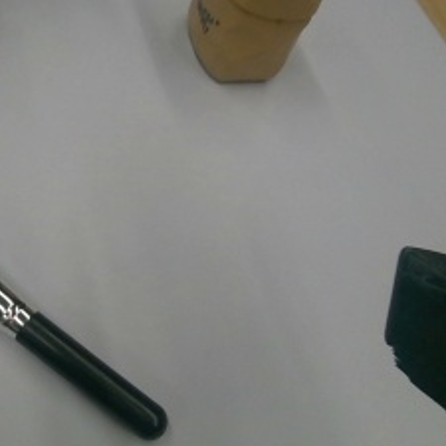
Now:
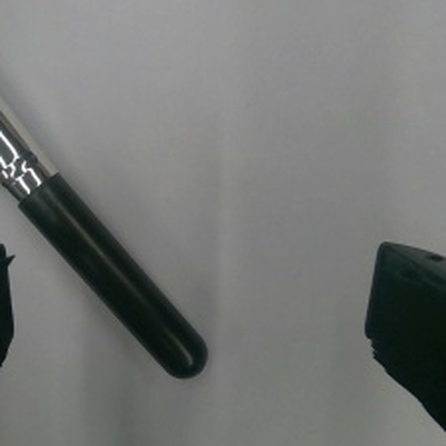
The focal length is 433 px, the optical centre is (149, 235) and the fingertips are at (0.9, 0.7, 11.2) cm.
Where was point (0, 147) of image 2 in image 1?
[0, 300]
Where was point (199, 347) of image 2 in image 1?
[160, 413]
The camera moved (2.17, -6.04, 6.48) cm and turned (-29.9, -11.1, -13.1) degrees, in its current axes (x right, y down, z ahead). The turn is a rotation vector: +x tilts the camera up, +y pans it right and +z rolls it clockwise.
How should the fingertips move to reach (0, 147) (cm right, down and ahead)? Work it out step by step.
Match in image 1: (0, 300)
Lens distortion: small
Without the rotation = (0, 300) rotated by (29.9, 11.1, 13.1) degrees = (98, 41)
Parallax in y = 41 - 147 = -106 px
Pixels from centre = 41 - 235 = -194 px
Depth = (focal length × move down - pixels from centre × move ahead) / parallax = (433 × (-6.04) - (-194) × 6.48) / (-106) = (-2615.32 - (-1257.12)) / (-106) = -1358.2 / (-106) = 12.8 cm
Right of the camera = (x - centre x) × depth / focal length = (0 - 149) × 12.8 / 433 = -4.4 cm
Down from the camera = (y - centre y) × depth / focal length = (147 - 235) × 12.8 / 433 = -2.6 cm
From the fingertips = (right, down, depth) - fingertips = (-4.4, -2.6, 12.8) - (0.9, 0.7, 11.2) = (-5.3, -3.3, 1.6) cm
Between the fingers? no
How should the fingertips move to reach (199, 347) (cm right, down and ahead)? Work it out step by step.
Match in image 1: (160, 413)
Lens distortion: small
Without the rotation = (160, 413) rotated by (29.9, 11.1, 13.1) degrees = (229, 187)
Parallax in y = 187 - 347 = -160 px
Pixels from centre = 187 - 235 = -48 px
Depth = (focal length × move down - pixels from centre × move ahead) / parallax = (433 × (-6.04) - (-48) × 6.48) / (-160) = (-2615.32 - (-311.04)) / (-160) = -2304.28 / (-160) = 14.4 cm
Right of the camera = (x - centre x) × depth / focal length = (199 - 149) × 14.4 / 433 = 1.7 cm
Down from the camera = (y - centre y) × depth / focal length = (347 - 235) × 14.4 / 433 = 3.7 cm
From the fingertips = (right, down, depth) - fingertips = (1.7, 3.7, 14.4) - (0.9, 0.7, 11.2) = (0.8, 3.0, 3.2) cm
Between the fingers? no
